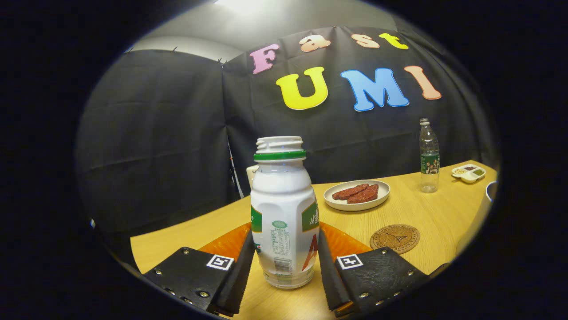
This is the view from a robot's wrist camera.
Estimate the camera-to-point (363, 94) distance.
23.8 inches
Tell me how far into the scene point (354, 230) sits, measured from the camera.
8.4 inches
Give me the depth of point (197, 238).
9.7 inches
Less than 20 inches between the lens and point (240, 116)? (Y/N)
N
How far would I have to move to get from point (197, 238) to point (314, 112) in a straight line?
31.3 inches
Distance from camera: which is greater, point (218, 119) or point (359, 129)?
point (218, 119)
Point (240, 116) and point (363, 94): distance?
29.9 inches
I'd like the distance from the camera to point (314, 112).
28.8 inches
